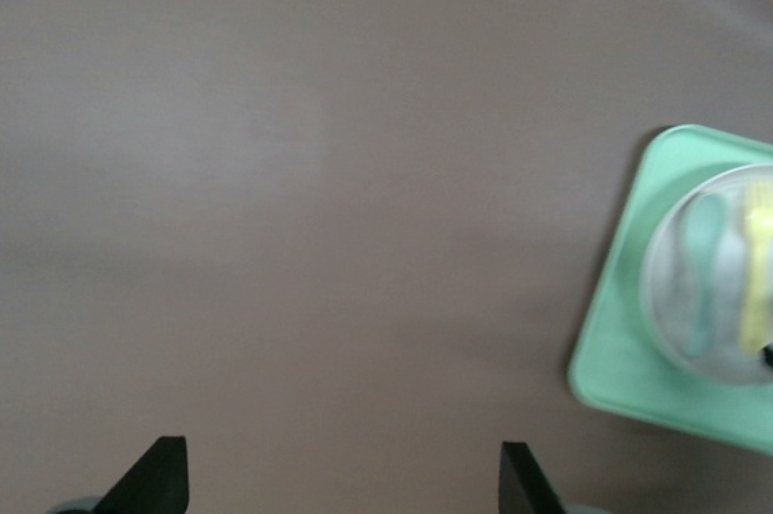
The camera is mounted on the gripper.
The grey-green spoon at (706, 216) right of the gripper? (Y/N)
Y
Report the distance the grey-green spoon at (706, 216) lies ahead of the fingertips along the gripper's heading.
~31.9 cm
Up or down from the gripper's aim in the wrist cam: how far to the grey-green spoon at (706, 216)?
up by 8.4 cm
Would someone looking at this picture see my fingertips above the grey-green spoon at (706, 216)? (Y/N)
N
